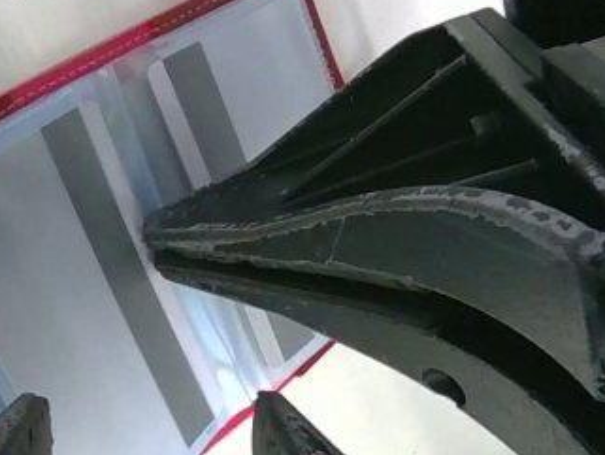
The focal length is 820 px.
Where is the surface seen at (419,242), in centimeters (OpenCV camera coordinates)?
(1.7, 0.3, 13.1)

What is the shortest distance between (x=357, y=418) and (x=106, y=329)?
0.355ft

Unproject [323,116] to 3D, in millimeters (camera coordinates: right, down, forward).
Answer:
(4, -24, 183)

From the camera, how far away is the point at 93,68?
0.602ft

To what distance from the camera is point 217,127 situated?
203mm

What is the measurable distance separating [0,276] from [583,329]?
10.8cm

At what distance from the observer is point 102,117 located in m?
0.179

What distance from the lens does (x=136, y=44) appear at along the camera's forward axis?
0.632 feet

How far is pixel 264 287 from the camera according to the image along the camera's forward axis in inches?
6.54

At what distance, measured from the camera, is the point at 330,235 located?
14.6cm

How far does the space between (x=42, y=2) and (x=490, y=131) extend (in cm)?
9.9

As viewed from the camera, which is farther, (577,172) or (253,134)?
(253,134)

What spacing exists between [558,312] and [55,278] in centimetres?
10.3

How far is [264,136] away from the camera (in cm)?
21.4

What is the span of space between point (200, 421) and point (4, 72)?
0.308 feet

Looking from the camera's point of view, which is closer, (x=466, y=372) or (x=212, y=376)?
(x=466, y=372)

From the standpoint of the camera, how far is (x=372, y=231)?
0.139 metres

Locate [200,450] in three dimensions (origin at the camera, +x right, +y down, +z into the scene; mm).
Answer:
(-25, 55, 198)

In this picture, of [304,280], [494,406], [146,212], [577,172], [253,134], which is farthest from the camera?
[253,134]

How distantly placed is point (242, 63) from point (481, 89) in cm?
7.2

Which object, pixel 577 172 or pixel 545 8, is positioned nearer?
pixel 577 172

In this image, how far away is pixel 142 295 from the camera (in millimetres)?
185

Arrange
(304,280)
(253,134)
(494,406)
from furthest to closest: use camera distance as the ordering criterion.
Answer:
(253,134), (304,280), (494,406)
